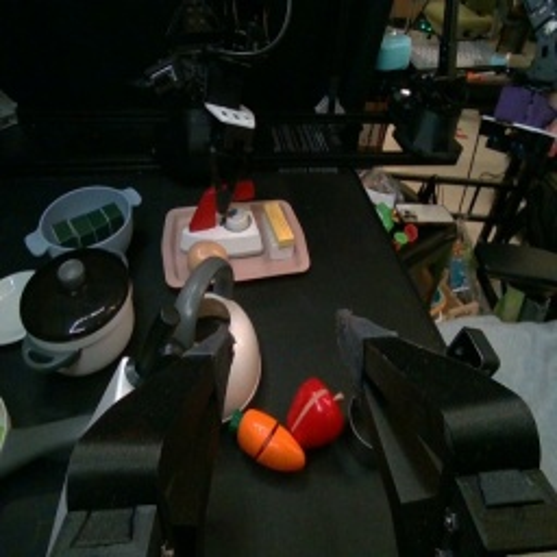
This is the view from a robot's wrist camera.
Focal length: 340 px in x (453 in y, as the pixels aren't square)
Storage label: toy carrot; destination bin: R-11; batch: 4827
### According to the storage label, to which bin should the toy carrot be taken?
The toy carrot should be taken to bin R-11.

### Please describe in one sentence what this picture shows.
The picture shows a dark table, viewed between two black gripper fingers, holding a kettle, a lidded pot, a blue-grey two-handled bowl, a pink tray of items and toy produce, with a cluttered room beyond it.

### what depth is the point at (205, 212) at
Roughly 53 centimeters

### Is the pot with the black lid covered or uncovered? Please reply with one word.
Covered

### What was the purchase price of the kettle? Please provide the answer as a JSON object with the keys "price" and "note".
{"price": null, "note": "The price of the kettle cannot be determined from the photo."}

